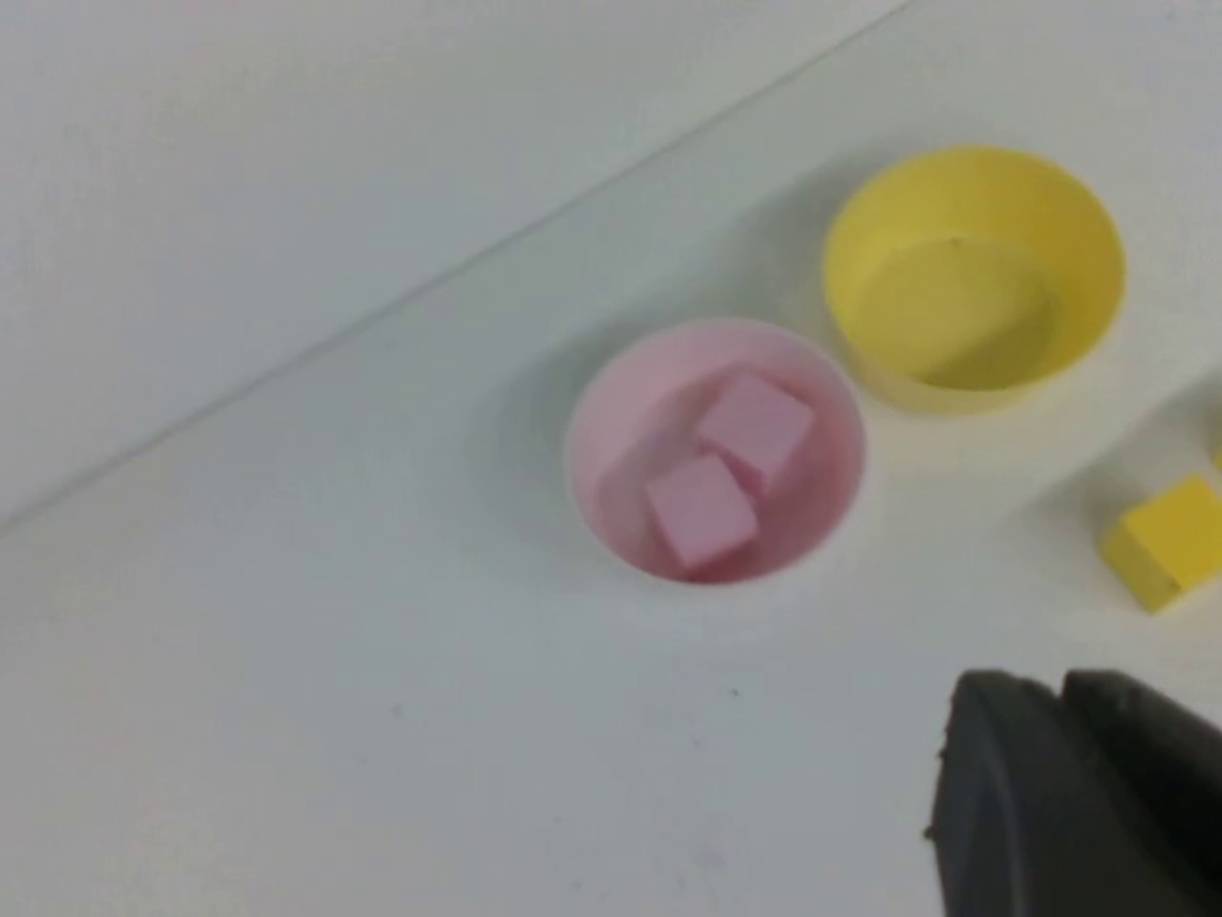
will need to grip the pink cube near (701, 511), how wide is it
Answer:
I'd estimate 0.038 metres.
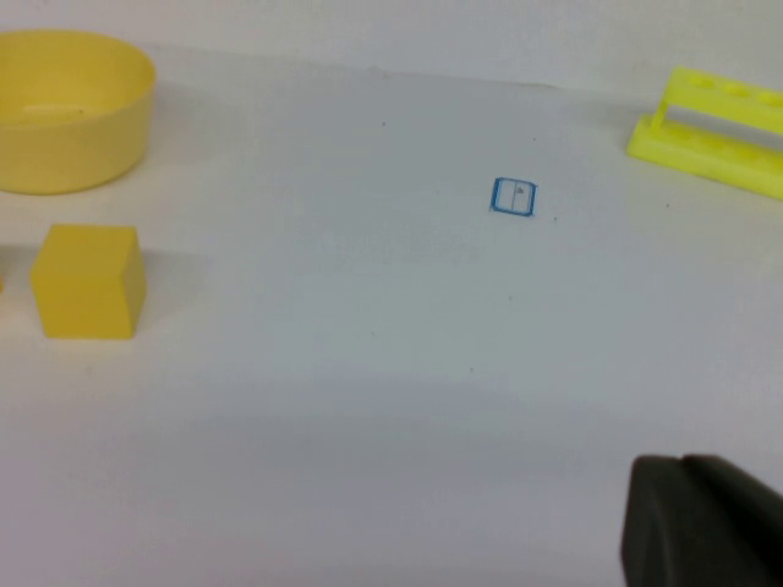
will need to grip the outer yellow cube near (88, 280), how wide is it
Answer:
I'd estimate 0.050 metres.
